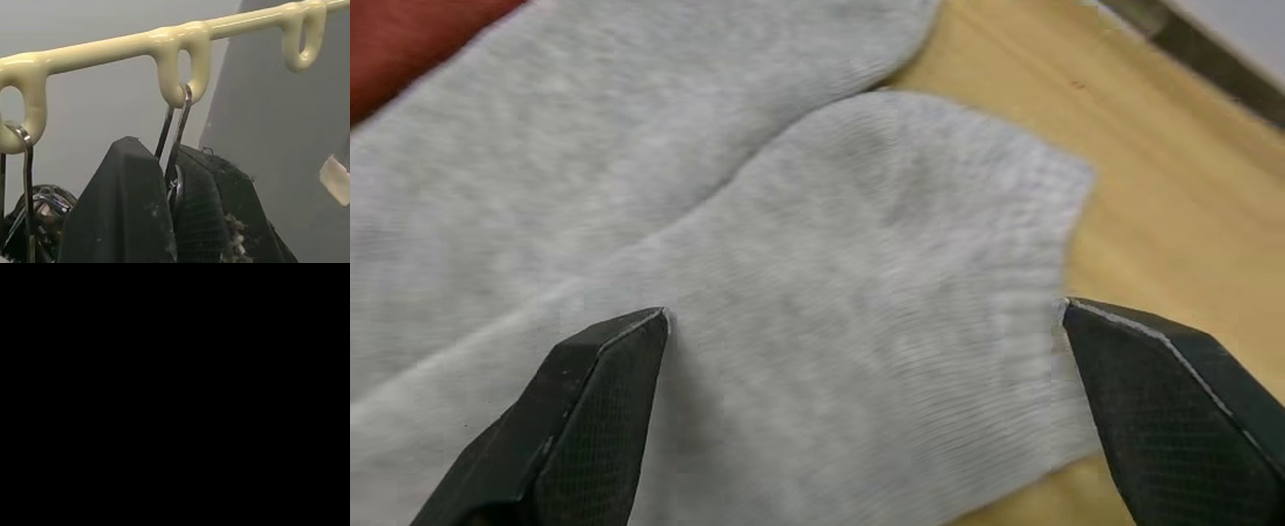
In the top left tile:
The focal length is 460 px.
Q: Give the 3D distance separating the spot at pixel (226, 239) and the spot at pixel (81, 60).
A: 6.0 centimetres
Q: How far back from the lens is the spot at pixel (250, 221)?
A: 7.5 centimetres
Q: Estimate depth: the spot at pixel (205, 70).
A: 12.7 centimetres
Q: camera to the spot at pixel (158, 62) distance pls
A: 11.8 centimetres
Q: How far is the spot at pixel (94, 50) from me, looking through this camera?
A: 11.0 centimetres
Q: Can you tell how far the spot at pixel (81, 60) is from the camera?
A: 10.9 centimetres
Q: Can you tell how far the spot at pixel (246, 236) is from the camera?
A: 7.2 centimetres
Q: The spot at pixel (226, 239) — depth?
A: 7.0 centimetres
